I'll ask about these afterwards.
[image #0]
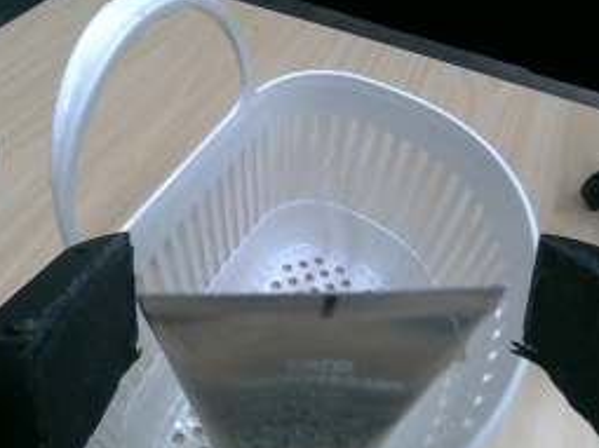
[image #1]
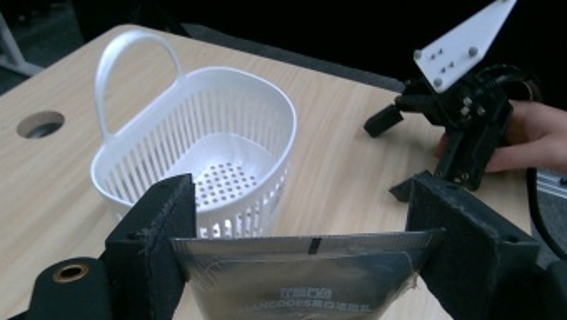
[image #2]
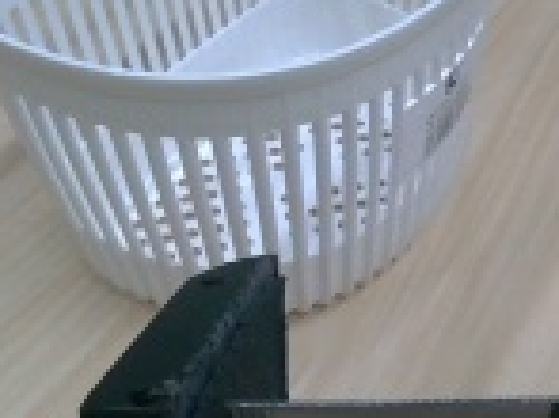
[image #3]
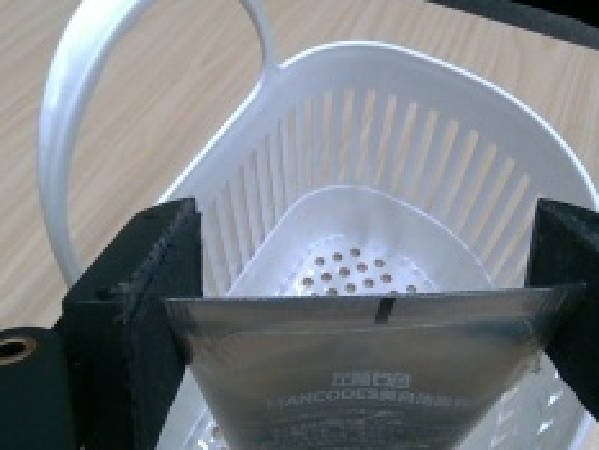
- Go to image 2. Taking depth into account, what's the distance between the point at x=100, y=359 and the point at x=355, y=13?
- About 6.6 inches, straight-line.
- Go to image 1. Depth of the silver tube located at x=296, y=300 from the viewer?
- It's 3.0 inches away.
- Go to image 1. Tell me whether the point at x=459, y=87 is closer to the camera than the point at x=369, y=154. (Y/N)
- Y
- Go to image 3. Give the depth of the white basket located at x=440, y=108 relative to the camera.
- It's roughly 7.5 inches from the lens.
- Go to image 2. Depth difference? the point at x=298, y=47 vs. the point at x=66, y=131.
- Something like 5.0 inches.
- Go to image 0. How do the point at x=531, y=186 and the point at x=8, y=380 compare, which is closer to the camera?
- That would be the point at x=8, y=380.
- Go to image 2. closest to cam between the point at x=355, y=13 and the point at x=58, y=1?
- The point at x=58, y=1, it seems.
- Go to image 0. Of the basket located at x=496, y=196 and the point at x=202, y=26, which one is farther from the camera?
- I think the point at x=202, y=26.
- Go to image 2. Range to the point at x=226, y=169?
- Around 8.2 inches.
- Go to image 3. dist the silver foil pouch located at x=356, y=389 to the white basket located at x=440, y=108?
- Roughly 5.3 inches.
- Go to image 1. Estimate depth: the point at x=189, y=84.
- 12.1 inches from the camera.
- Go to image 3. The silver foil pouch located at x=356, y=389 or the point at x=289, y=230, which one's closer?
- The silver foil pouch located at x=356, y=389 sits closer.
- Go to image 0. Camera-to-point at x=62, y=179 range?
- Depth: 4.4 inches.
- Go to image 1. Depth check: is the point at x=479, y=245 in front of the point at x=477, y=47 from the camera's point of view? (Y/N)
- Y
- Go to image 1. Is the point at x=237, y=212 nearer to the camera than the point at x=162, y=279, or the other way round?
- the point at x=162, y=279
